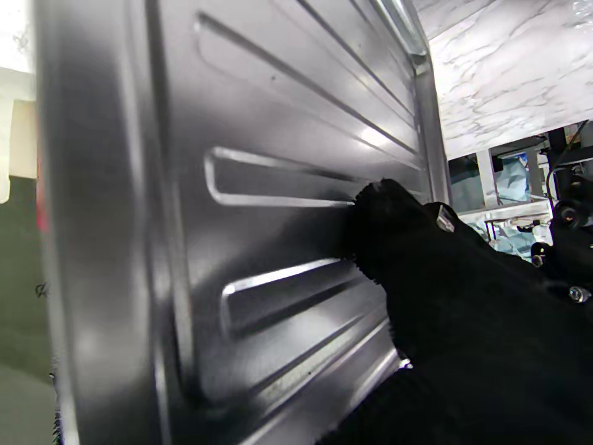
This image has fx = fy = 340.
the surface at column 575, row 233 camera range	24.1cm.
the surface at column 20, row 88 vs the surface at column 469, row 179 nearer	The surface at column 20, row 88.
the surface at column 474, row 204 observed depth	269.0cm.
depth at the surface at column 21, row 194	47.3cm.
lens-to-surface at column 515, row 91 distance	56.8cm.
